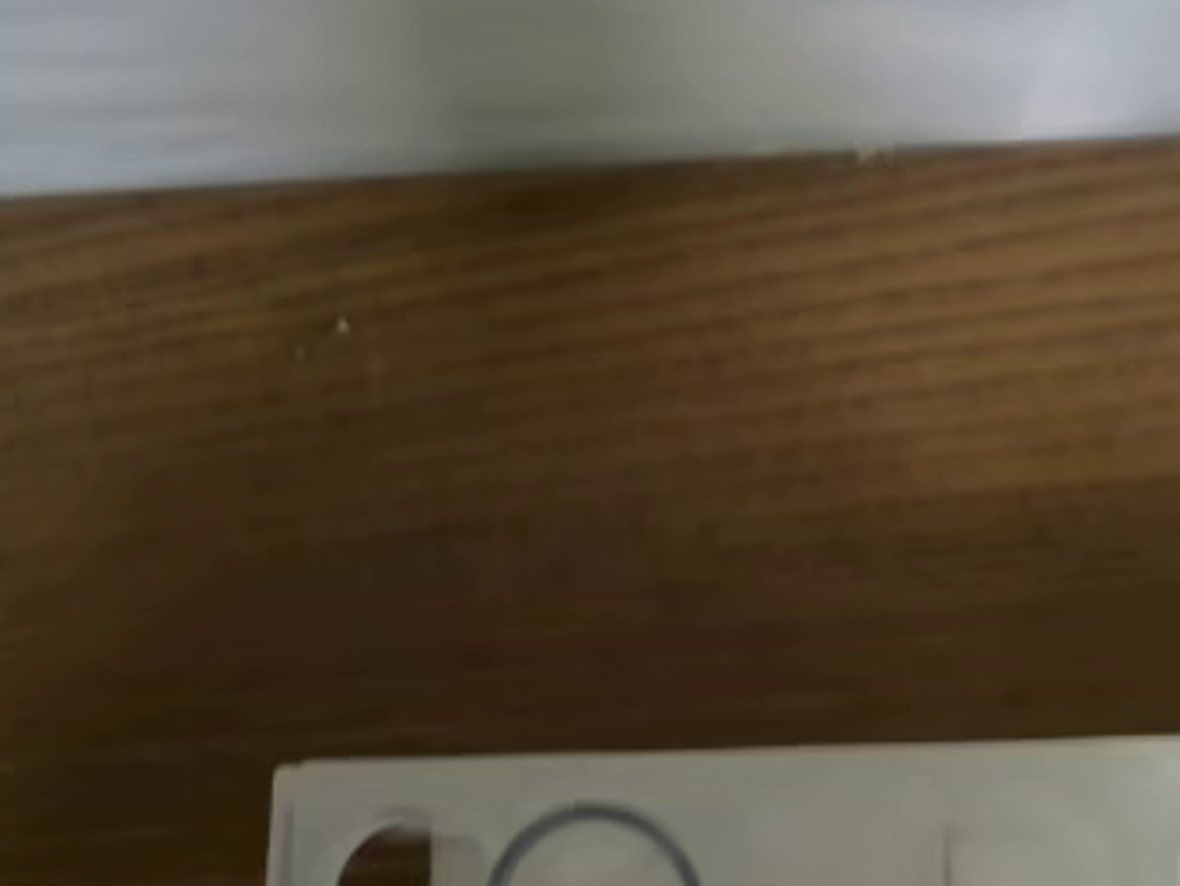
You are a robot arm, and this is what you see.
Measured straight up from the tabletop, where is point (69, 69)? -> ~0.031 metres.
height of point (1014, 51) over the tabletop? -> ~0.026 metres.
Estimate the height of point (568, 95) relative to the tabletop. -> ~0.016 metres.
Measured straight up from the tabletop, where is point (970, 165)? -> ~0.000 metres.
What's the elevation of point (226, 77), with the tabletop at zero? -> ~0.026 metres.
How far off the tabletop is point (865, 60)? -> ~0.025 metres.
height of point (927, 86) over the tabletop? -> ~0.017 metres.
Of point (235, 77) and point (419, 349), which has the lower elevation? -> Point (419, 349).
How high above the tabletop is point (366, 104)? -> ~0.016 metres.
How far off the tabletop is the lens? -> ~0.212 metres.
